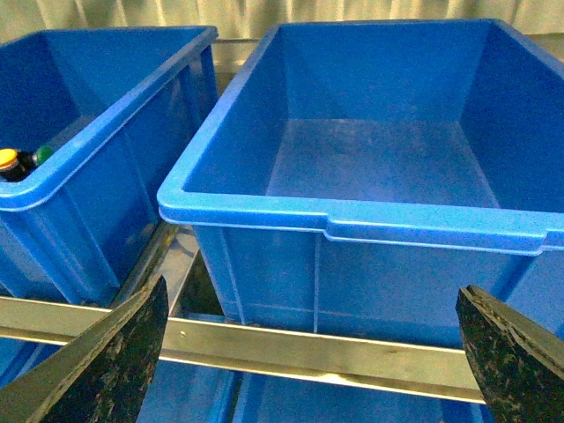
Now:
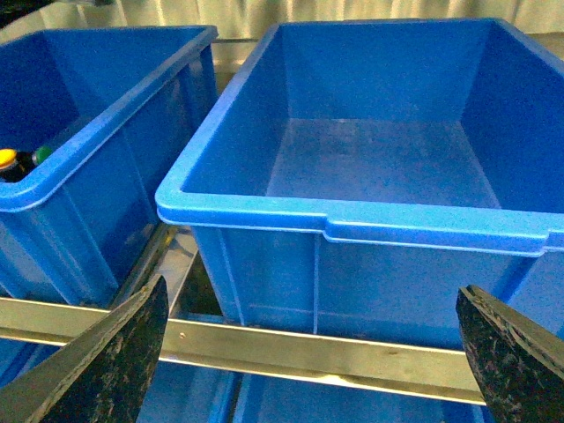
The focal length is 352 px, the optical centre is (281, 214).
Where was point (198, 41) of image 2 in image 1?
[198, 42]
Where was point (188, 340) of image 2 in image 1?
[188, 339]
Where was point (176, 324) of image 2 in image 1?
[177, 323]
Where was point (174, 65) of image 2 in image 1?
[174, 66]
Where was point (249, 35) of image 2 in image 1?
[249, 36]
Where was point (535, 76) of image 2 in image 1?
[533, 77]
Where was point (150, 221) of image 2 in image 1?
[151, 221]
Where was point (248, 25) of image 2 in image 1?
[247, 26]
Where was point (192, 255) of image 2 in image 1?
[193, 254]
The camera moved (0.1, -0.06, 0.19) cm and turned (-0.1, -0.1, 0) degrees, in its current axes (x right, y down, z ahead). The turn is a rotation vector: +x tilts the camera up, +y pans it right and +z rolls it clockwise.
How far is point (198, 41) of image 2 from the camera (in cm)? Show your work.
Match in image 1: (198, 42)
Lens distortion: small
Corrected for the turn = (198, 42) rotated by (0.1, 0.1, 0) degrees = (199, 41)
Parallax in x = 199 − 198 = 1 px, too small to triangulate
Depth ≈ 54.9 cm
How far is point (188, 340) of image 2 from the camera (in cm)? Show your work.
Match in image 1: (188, 339)
Lens distortion: small
Corrected for the turn = (188, 339) rotated by (0.1, 0.1, 0) degrees = (189, 338)
Parallax in y = 338 − 340 = -2 px, too small to triangulate
Depth ≈ 33.7 cm
